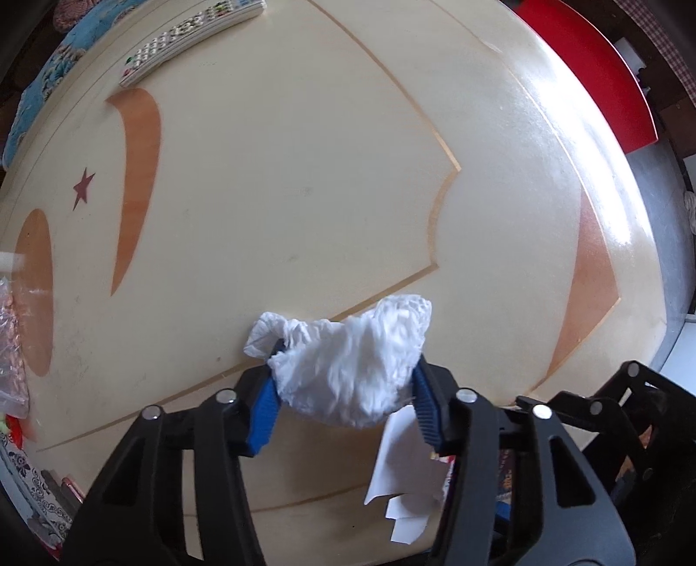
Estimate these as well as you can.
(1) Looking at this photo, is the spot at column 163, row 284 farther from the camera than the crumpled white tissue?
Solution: yes
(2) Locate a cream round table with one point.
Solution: column 305, row 173
